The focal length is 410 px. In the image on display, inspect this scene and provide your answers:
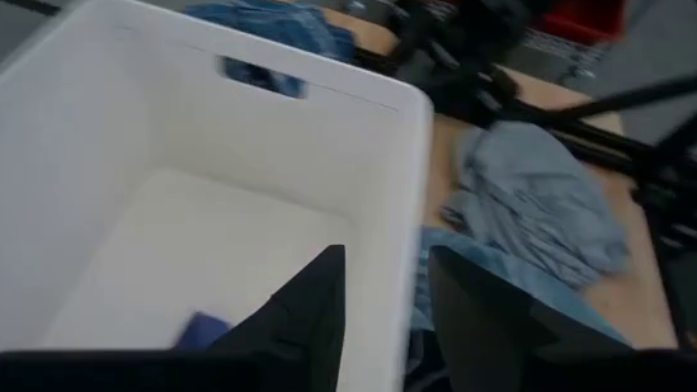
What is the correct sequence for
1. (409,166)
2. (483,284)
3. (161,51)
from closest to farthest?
(483,284) → (409,166) → (161,51)

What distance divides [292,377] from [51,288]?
0.443 m

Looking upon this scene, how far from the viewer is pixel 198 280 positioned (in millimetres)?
433

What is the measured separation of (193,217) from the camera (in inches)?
18.61

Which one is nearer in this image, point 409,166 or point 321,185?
point 409,166

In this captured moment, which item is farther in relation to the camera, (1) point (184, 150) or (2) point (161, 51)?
(1) point (184, 150)

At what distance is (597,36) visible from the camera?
1699mm

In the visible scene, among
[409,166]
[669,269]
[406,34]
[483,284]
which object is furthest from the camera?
[669,269]

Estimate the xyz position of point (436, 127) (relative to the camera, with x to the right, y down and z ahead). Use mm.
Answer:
(141, -110, 658)

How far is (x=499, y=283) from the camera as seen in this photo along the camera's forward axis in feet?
0.268

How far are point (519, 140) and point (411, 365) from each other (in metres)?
0.383

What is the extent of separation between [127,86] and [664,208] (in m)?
0.812

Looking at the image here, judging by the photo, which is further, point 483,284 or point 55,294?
point 55,294

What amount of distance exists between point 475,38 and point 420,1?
2.97 inches

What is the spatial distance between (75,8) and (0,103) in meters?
0.098

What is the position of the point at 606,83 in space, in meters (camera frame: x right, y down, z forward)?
(1.323, -0.580, 2.080)

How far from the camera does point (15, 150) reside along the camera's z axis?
0.309 m

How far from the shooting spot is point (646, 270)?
0.587 metres

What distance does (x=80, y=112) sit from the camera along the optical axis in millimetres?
363

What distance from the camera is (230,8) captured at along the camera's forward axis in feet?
1.687

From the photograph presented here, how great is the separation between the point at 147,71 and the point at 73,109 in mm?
80

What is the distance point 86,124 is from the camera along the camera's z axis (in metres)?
0.374

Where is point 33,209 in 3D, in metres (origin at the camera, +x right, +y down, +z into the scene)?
(-0.264, 0.012, 0.343)
